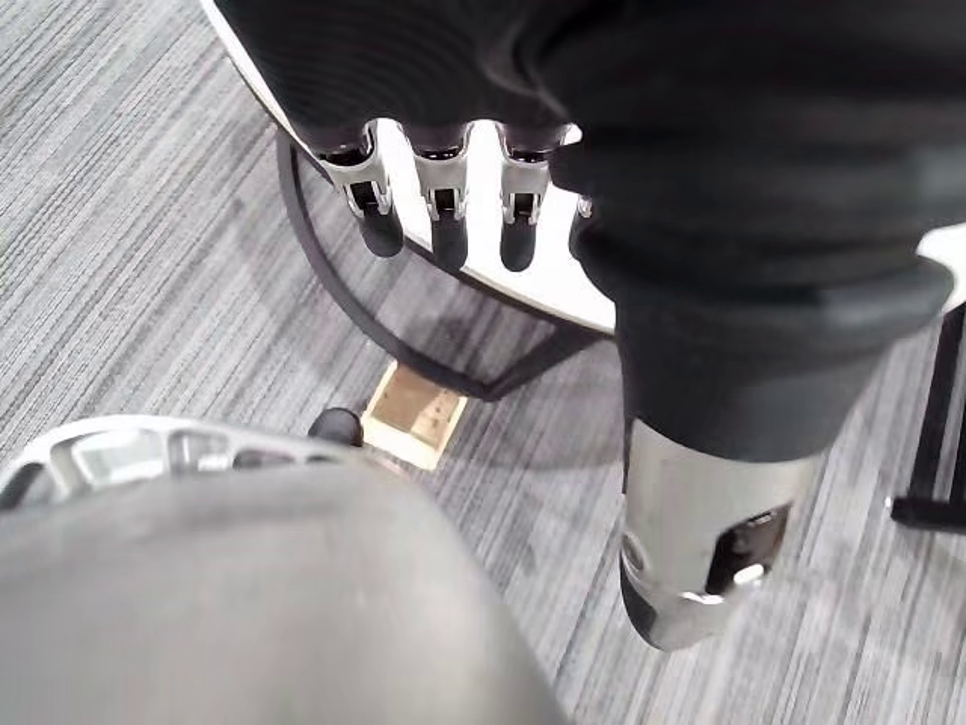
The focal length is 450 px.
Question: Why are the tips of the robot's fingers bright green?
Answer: The fingertips aren't green; they're black.

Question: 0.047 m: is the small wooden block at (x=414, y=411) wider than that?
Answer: Yes.

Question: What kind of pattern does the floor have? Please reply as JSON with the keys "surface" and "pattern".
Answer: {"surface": "floor", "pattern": "streaky lines"}

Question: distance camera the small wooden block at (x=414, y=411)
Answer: 0.610 m.

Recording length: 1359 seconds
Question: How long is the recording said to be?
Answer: 1359 seconds

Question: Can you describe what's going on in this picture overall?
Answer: A robotic hand with dark and metallic parts fills much of the view, seen from close up. Beyond it are a white surface with a dark edge, a curved dark bar and a small tan wooden piece. A grey streaked floor forms the background.

